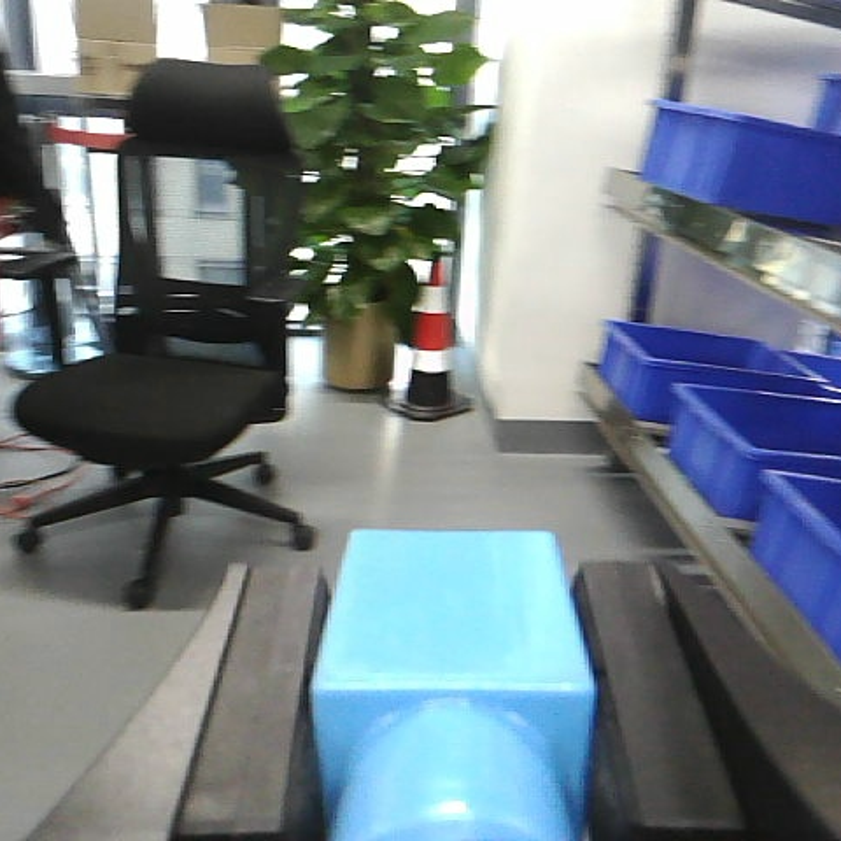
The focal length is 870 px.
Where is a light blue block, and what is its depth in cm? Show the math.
Position in the image: (452, 631)
Edge pixels: (312, 683), (593, 686)
Size in the image = sqrt((593 - 312)**2 + (686 - 683)**2) = 281 px
True size ~ 2.9 cm
Depth = focal length * true size / size in the image = 870 * 2.9 / 281 = 9.0 cm
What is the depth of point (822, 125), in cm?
203.7
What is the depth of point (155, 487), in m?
1.993
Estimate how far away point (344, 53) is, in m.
2.639
